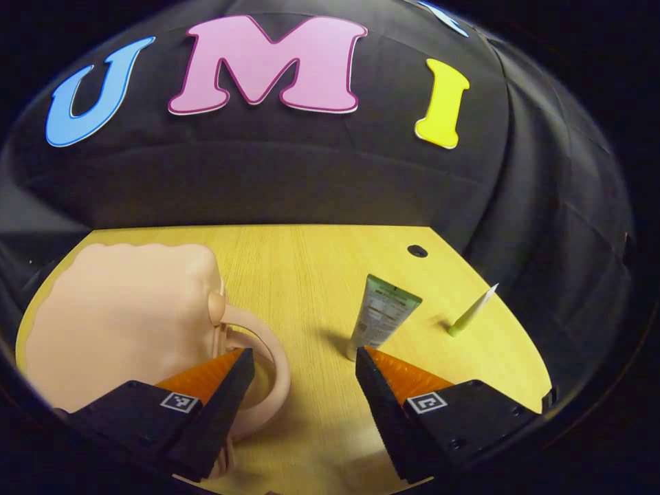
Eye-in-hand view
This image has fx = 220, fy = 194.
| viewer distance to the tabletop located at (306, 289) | 38.2 cm |
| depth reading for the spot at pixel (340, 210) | 54.6 cm |
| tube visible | Yes |
